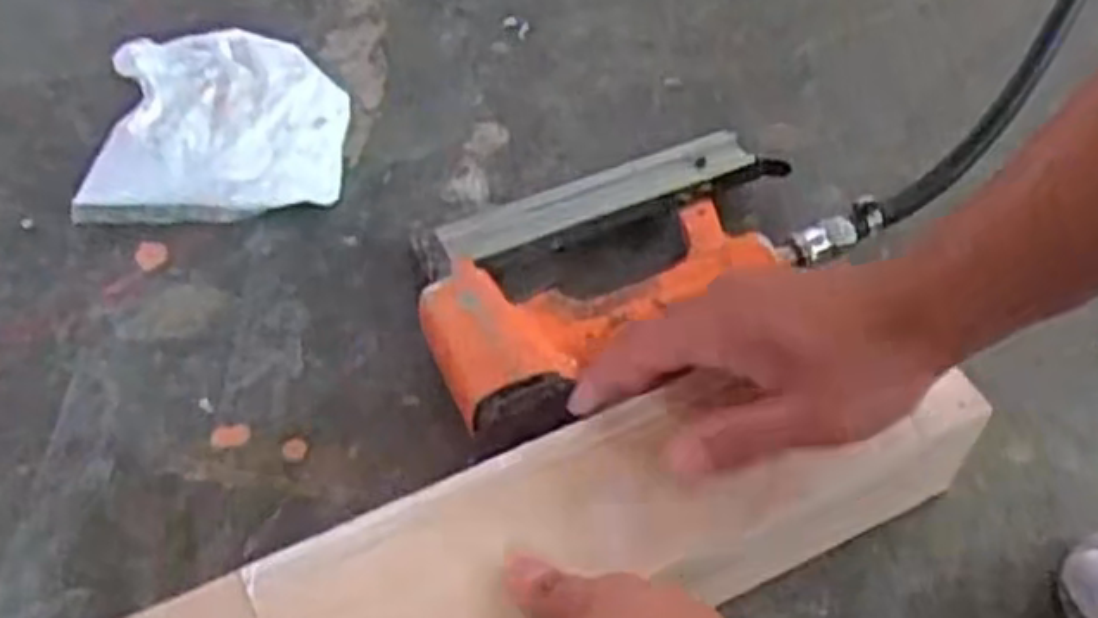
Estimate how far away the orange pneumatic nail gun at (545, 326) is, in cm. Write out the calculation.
Endpoints: (425, 340), (788, 163)
Real size ≈ 23.0 cm
Size in pixels = √((788 − 425)² + (340 − 163)²) = 404 px
Focal length ≈ 1150 px
Depth = focal length × real size / size in pixels = 1150 × 23.0 / 404 = 65.5 cm
